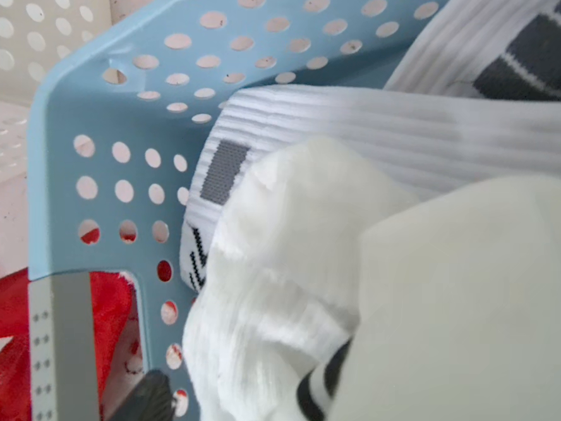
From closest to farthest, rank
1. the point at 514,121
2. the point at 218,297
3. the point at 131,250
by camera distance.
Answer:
the point at 514,121, the point at 218,297, the point at 131,250

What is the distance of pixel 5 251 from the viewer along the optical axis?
0.295 meters

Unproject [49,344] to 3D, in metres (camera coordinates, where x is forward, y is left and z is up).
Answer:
(0.135, 0.067, -0.035)

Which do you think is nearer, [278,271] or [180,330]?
[278,271]

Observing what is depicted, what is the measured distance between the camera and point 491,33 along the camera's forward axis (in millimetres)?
111

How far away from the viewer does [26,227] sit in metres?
0.275

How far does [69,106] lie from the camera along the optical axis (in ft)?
0.490

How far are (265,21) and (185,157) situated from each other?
79mm

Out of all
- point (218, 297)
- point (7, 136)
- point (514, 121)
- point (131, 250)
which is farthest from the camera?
point (7, 136)

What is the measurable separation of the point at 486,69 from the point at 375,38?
0.153 feet

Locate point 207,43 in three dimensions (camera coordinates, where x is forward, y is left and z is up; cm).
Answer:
(13.9, 2.4, 5.3)

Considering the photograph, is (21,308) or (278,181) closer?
(278,181)

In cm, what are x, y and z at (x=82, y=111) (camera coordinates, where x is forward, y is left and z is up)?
(15.3, 7.1, 3.4)

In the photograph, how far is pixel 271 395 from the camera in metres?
0.114

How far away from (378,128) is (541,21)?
0.163ft

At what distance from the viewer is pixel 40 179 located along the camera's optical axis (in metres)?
0.142

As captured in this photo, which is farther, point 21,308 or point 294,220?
point 21,308

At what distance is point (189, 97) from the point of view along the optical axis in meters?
0.168

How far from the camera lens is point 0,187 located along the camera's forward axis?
0.984ft

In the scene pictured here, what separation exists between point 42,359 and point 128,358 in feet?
0.293

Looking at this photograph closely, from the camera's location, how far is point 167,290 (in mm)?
171

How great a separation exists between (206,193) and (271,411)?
2.91 inches
